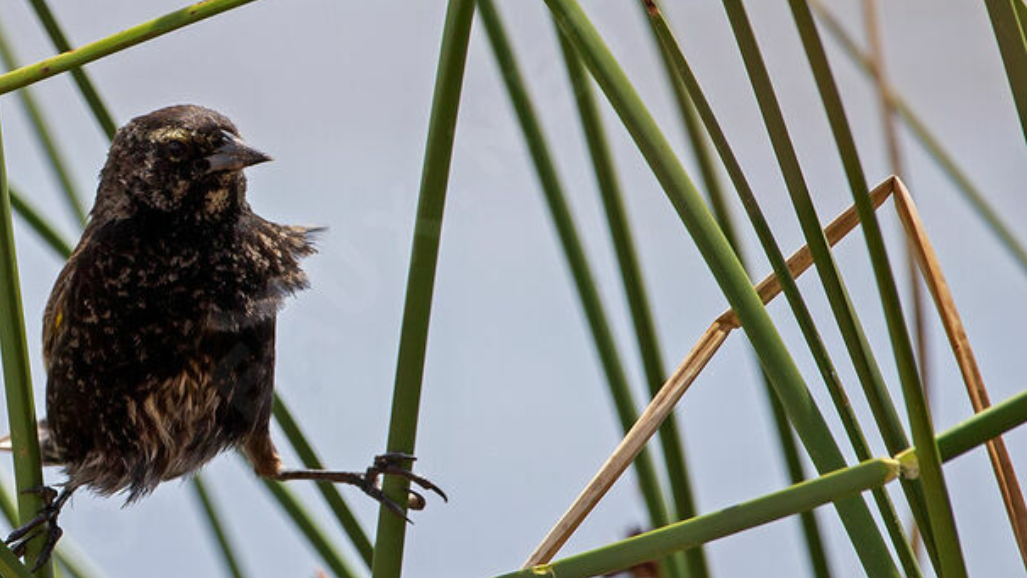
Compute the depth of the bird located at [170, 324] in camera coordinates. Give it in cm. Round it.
46 centimeters
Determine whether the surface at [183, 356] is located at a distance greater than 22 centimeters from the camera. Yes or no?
yes
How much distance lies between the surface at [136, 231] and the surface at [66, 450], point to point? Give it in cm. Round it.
6 centimeters
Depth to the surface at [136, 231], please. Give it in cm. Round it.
47 centimeters
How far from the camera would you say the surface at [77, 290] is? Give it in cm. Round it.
47 centimeters
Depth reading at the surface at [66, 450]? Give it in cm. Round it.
49 centimeters
